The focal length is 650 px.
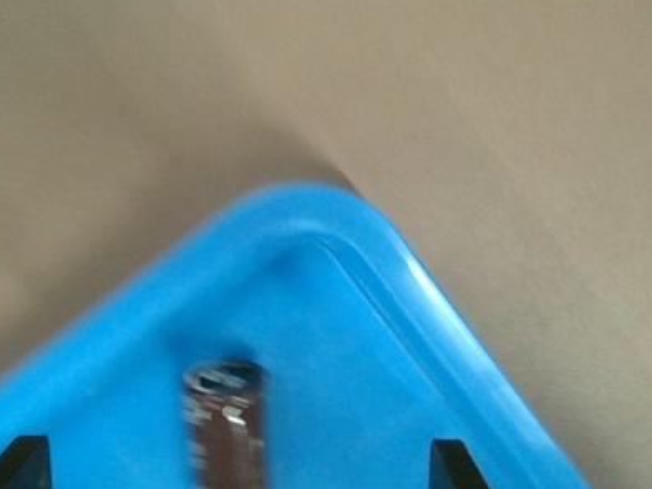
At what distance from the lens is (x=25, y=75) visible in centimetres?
21.1

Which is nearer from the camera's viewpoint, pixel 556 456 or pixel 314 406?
pixel 556 456

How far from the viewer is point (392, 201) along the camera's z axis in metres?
0.226

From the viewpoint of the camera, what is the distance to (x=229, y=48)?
212 mm

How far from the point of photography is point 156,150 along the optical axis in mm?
219

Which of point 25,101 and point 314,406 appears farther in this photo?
point 314,406

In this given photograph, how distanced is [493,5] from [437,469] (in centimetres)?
14.8

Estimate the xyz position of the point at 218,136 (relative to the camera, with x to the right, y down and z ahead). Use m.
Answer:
(-0.037, -0.037, 0.219)

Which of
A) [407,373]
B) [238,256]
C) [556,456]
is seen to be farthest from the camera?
[407,373]

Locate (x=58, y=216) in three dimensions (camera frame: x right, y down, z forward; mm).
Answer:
(-95, -10, 223)

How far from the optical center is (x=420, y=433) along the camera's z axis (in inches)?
9.65

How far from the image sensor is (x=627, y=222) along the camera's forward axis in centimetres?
23.2

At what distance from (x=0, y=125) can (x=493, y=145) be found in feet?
0.559

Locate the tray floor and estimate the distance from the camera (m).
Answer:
(403, 360), 0.238 m

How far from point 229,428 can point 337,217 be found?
76 mm

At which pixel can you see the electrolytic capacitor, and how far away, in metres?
[226,453], 0.208 metres

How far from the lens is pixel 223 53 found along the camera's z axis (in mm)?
213

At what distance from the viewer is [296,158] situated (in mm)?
222

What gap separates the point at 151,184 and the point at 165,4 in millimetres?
61
